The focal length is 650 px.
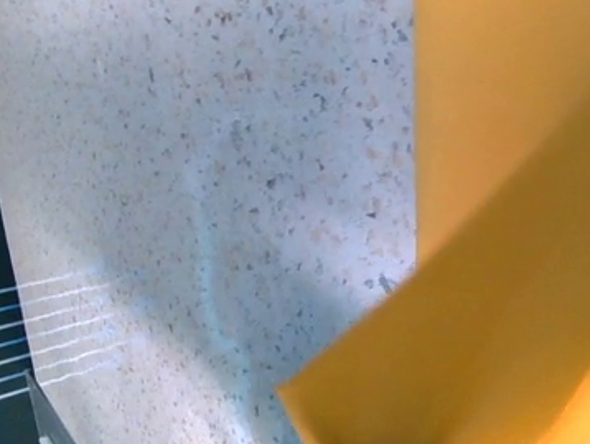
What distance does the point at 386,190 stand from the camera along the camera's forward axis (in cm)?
14.1

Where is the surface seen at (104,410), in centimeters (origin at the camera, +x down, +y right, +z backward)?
(12.1, -12.0, -42.6)

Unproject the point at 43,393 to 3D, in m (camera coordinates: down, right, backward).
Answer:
(0.162, -0.235, -0.635)

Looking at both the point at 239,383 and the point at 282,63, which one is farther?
the point at 239,383

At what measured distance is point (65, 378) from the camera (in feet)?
1.707

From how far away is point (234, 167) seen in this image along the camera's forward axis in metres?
0.201

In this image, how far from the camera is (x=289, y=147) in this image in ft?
0.565

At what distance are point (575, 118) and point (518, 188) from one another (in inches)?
0.65

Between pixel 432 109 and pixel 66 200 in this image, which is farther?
pixel 66 200

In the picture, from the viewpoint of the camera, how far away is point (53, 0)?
1.086 feet

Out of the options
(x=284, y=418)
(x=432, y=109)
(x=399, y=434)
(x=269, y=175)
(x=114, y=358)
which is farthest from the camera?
(x=114, y=358)

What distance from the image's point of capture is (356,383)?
9.7 centimetres

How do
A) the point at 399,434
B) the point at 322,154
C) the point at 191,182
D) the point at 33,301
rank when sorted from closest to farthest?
the point at 399,434 < the point at 322,154 < the point at 191,182 < the point at 33,301

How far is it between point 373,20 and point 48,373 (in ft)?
1.742

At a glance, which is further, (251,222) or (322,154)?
(251,222)

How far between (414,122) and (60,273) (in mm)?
373

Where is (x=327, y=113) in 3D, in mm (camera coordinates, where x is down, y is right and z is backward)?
(-26, 8, -155)

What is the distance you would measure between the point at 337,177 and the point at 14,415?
65.5 centimetres

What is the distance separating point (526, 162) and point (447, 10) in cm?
3.2

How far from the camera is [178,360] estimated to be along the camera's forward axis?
283 millimetres

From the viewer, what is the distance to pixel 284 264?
0.612ft

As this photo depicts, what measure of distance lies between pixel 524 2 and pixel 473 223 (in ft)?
0.130

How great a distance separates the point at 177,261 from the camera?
259mm
